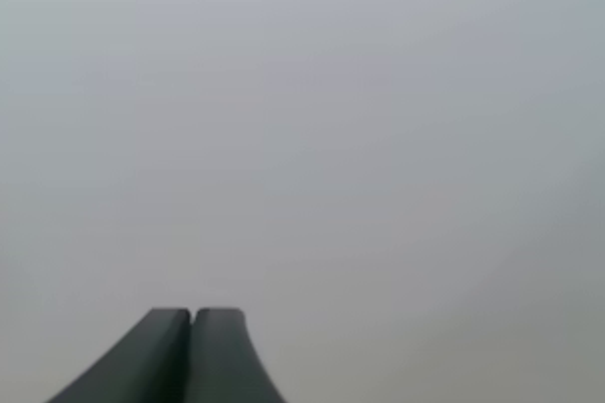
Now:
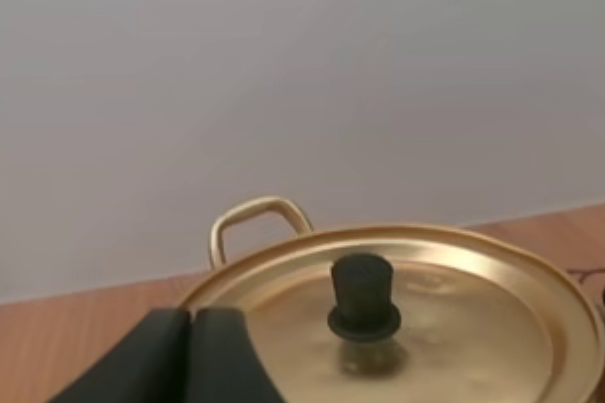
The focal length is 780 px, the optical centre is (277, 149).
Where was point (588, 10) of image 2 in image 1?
[604, 401]
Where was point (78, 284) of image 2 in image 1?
out of view
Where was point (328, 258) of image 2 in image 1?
out of view
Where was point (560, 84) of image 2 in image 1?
out of view
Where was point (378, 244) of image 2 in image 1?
out of view
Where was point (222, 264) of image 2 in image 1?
out of view
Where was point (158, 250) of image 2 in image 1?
out of view
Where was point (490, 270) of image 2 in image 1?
out of view
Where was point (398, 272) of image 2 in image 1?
out of view
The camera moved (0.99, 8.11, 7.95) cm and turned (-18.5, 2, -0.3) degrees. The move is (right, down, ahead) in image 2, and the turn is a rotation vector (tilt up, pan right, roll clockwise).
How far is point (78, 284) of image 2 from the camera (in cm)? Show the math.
Same point in image 1: out of view, so can't triangulate
Depth by eye ≈ 50.4 cm
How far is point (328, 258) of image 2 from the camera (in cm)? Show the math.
Same point in image 1: out of view, so can't triangulate
Depth by eye ≈ 36.4 cm
